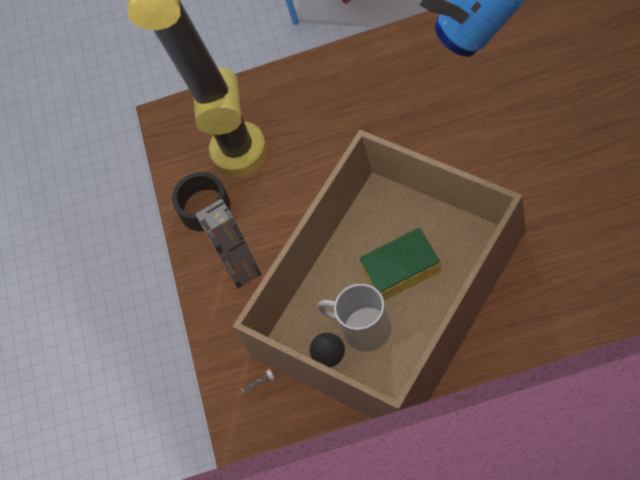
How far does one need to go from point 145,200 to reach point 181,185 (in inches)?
39.34

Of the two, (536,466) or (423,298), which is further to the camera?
(423,298)

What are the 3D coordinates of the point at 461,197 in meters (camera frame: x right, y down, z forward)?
(0.234, -0.070, 2.111)

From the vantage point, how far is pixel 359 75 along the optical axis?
2326 mm

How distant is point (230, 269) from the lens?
2103 millimetres

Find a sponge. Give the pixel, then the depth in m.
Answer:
(401, 263), 2.081 m

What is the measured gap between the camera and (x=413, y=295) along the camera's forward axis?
6.863 feet

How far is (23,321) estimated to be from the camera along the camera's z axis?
3.104m

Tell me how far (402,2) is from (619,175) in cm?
133.6

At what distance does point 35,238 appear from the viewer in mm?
3213

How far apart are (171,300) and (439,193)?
3.576ft

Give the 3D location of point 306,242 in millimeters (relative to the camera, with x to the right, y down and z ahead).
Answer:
(-22, 4, 2091)

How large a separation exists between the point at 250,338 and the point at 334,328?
163mm

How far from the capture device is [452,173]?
2.054 m

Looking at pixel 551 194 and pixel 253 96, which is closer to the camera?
pixel 551 194

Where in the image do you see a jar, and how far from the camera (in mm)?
(475, 24), 1975 mm

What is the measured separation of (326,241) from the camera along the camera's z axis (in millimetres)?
2162

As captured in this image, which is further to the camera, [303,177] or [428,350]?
[303,177]

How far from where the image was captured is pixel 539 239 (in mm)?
2101
